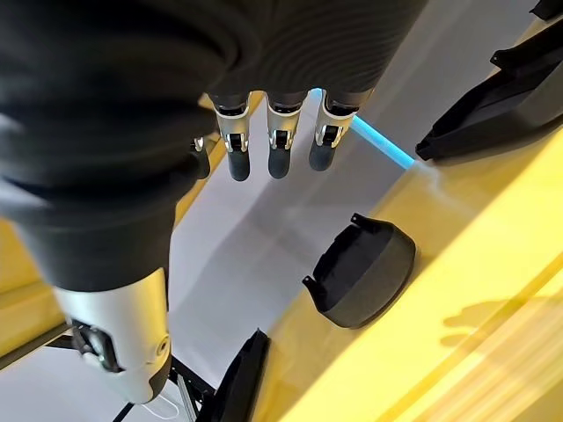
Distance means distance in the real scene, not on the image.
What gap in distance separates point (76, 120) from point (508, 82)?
45.3cm

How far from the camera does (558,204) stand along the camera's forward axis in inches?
6.97

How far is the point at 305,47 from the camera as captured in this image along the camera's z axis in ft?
0.23

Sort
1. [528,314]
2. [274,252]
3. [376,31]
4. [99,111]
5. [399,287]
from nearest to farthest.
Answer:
[99,111] → [376,31] → [528,314] → [399,287] → [274,252]

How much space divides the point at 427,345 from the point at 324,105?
6.93 inches

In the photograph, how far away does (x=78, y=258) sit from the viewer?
0.196ft

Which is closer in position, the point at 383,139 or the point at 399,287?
the point at 399,287

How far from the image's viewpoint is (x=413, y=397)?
177mm

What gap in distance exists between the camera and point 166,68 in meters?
0.05

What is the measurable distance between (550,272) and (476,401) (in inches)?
3.28

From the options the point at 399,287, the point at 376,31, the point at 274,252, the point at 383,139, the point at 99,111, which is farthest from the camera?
the point at 274,252

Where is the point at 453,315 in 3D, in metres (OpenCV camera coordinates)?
(0.128, 0.063, 0.193)

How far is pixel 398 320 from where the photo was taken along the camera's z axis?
0.24 meters

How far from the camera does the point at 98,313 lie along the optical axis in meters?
0.07

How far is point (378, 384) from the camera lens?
212 millimetres

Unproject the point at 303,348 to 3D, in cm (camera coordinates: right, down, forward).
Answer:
(4.9, 17.6, 39.2)

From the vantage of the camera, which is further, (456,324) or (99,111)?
(456,324)

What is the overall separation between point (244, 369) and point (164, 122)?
49.5 cm

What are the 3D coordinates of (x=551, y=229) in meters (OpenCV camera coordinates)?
(0.175, 0.003, 0.170)

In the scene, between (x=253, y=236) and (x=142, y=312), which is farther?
(x=253, y=236)

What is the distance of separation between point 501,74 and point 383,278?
0.991 feet

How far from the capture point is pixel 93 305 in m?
0.07

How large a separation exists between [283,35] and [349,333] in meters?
0.30
